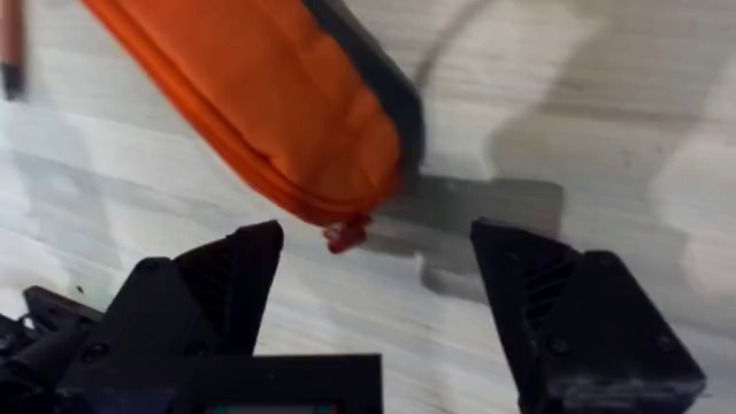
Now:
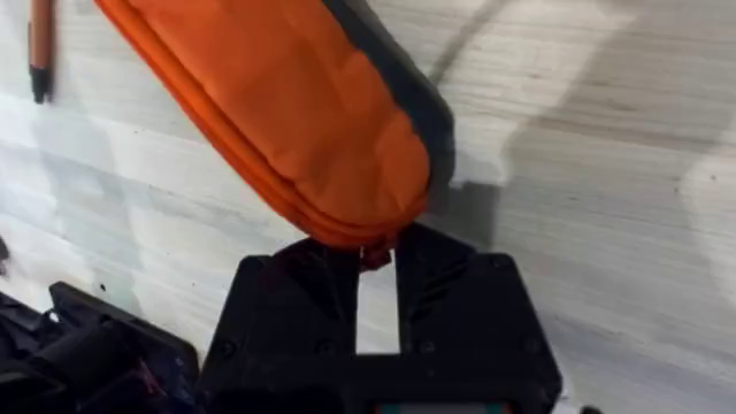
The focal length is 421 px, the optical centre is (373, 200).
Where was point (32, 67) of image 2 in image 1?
[4, 64]
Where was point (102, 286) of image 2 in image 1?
[79, 288]
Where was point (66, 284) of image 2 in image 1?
[40, 288]
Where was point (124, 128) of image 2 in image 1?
[99, 123]
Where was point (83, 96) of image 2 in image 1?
[56, 92]
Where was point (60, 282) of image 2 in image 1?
[34, 286]
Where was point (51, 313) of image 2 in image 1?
[25, 318]
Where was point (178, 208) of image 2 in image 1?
[156, 203]
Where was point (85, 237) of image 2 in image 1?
[60, 238]
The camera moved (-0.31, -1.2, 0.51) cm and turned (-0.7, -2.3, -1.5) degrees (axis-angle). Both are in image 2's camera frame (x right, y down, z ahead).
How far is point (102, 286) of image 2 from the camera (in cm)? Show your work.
Match in image 1: (79, 288)
Lens distortion: small
Without the rotation = (79, 288) rotated by (0.7, 2.3, 1.5) degrees = (102, 273)
Disparity in y = 273 - 286 = -13 px
Pixels from centre = 273 - 200 = 73 px
Depth = (focal length * move down - pixels from centre * move ahead) / disparity = (421 * (-1.2) - 73 * 0.51) / (-13) = (-505.2 - 37.23) / (-13) = -542.43 / (-13) = 41.7 cm
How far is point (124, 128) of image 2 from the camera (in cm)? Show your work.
Match in image 1: (99, 123)
Lens distortion: small
Without the rotation = (99, 123) rotated by (0.7, 2.3, 1.5) degrees = (124, 113)
Disparity in y = 113 - 128 = -15 px
Pixels from centre = 113 - 200 = -87 px
Depth = (focal length * move down - pixels from centre * move ahead) / disparity = (421 * (-1.2) - (-87) * 0.51) / (-15) = (-505.2 - (-44.37)) / (-15) = -460.83 / (-15) = 30.7 cm
